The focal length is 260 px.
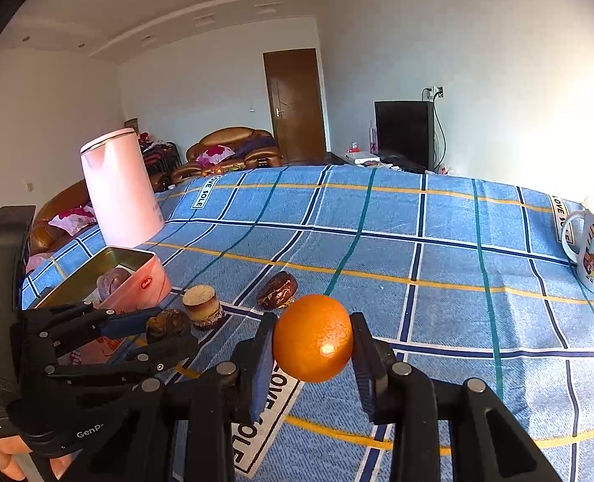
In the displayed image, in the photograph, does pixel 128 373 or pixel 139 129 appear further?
pixel 139 129

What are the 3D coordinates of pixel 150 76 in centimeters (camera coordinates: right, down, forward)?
(-251.0, -281.0, 312.4)

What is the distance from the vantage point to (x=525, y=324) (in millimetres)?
145

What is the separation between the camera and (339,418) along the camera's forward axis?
0.128m

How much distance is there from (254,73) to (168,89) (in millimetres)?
1475

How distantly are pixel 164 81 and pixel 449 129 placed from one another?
4.226 metres

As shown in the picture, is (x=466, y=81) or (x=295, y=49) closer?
(x=466, y=81)

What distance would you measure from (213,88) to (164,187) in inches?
72.37

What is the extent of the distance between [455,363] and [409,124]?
168.5 centimetres

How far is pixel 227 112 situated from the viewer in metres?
3.735

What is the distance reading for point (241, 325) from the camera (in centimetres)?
21.3

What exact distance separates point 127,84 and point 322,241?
4.920 metres

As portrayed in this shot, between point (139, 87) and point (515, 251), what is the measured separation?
16.308 ft

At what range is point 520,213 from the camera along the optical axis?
0.808 ft

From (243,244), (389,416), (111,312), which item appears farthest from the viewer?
(243,244)

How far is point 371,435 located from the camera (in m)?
0.113

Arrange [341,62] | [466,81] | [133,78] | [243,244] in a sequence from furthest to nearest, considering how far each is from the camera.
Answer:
[133,78], [341,62], [466,81], [243,244]

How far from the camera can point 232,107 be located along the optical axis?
12.185 ft

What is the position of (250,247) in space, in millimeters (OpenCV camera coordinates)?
(-61, 8, 336)

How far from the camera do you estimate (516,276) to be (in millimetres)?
196

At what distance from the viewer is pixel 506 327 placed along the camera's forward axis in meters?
0.150

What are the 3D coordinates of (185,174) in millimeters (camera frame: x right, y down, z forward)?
(-1549, -932, 3223)

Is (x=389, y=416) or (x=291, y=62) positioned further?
(x=291, y=62)
